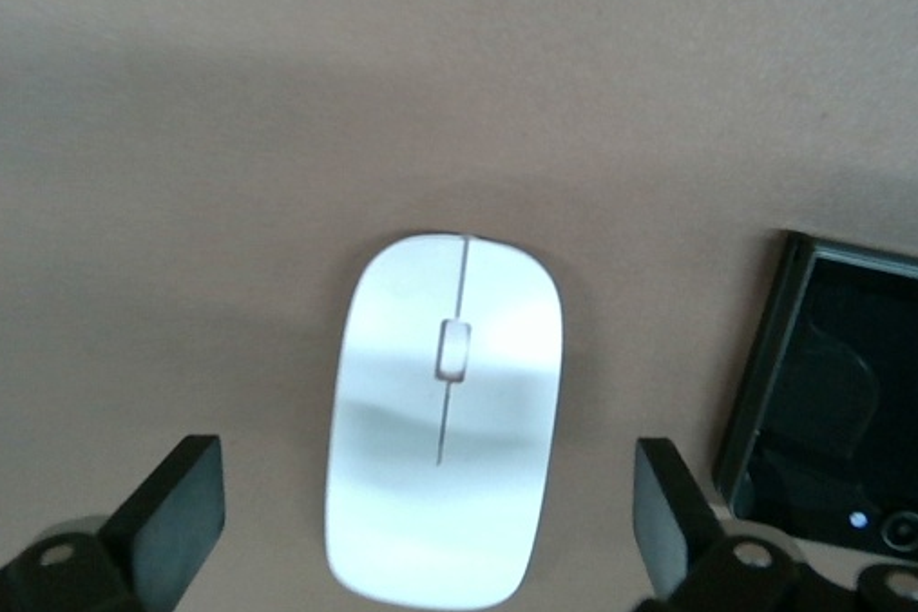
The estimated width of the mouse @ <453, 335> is 5.6 centimeters.
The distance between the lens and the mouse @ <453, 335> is 17.5 centimeters.
